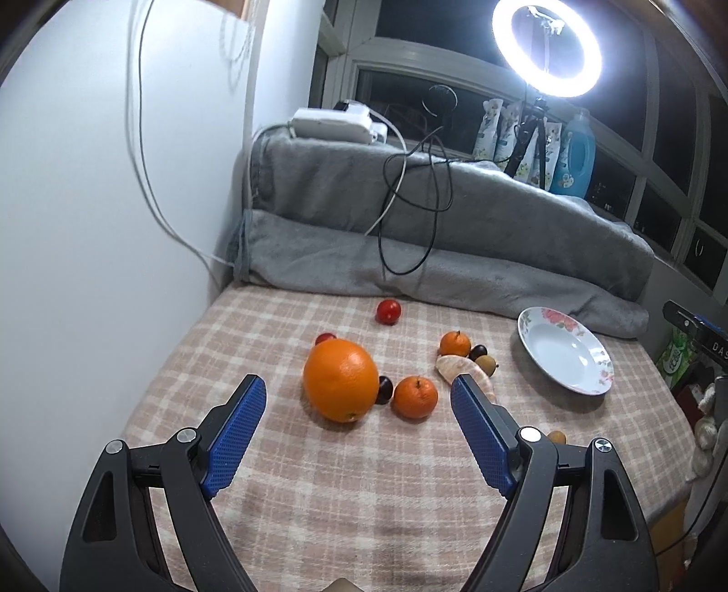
Along the viewing direction, how far away is the large orange located at column 341, row 380?
Answer:
21.1 centimeters
The red tomato located at column 387, row 312 is less than 60 centimeters from camera, true? Answer yes or no.
Answer:
yes
What is the distance between the camera and the small mandarin located at column 415, row 396?
Answer:
23.7 centimeters
How far away from the viewer does the folded grey blanket located at column 455, row 236 sit?
Answer:
40.5 centimeters
I want to know how far the surface at column 442, row 163 is from the camera.
Answer:
35.1 centimeters
Is the surface at column 165, row 227 at less than 11 centimeters from the camera? Answer yes or no.
Answer:
no
How far away does the surface at column 285, row 500 sit from the point where this was shot?
Answer:
16.5 centimeters
The surface at column 493, row 446 further away than the surface at column 194, row 366? Answer yes or no.
Answer:
no
